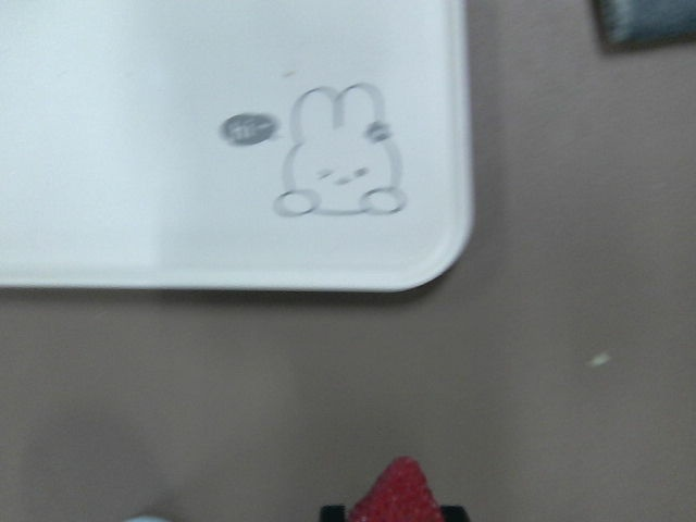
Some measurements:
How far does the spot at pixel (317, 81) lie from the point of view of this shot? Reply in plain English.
24.2 cm, roughly.
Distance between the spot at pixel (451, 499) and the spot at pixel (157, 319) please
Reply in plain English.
~16.1 cm
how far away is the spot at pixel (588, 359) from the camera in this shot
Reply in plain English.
Around 21.2 cm.
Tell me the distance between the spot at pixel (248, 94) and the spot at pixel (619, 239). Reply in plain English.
About 18.3 cm, straight-line.
